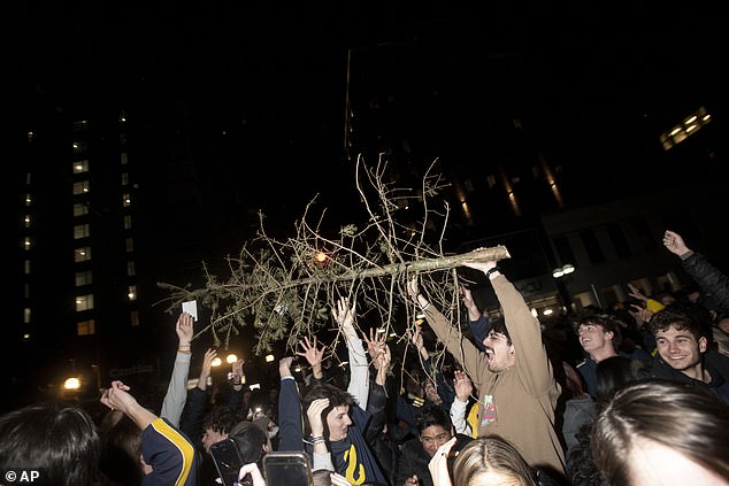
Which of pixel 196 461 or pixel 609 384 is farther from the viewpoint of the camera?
pixel 609 384

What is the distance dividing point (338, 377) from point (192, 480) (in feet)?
17.2

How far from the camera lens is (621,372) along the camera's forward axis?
3.57 metres

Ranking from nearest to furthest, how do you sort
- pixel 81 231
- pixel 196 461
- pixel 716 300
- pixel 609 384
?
pixel 196 461 → pixel 609 384 → pixel 716 300 → pixel 81 231

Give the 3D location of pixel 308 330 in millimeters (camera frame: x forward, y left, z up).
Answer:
(3992, 694, -1088)

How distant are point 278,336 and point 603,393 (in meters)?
3.65

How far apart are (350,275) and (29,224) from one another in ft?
221

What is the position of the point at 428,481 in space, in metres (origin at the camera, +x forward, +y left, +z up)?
(4.09, -0.81, -3.05)

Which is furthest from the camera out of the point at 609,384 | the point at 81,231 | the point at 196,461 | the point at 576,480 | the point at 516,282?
the point at 81,231

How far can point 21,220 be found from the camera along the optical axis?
47.7 metres

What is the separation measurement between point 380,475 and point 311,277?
7.35 feet

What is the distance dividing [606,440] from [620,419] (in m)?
0.12

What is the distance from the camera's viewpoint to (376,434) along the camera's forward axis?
449 centimetres

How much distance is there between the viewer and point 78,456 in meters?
1.71

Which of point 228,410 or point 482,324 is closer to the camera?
point 482,324

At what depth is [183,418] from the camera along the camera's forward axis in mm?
4492

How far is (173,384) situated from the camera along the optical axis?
150 inches

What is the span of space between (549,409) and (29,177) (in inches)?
2905

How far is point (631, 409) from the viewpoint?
4.39 ft

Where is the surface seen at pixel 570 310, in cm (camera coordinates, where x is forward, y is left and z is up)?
(2462, -1585, -521)

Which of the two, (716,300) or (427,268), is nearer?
(427,268)

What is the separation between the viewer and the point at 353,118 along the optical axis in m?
36.0

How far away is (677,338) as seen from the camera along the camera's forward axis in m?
3.47
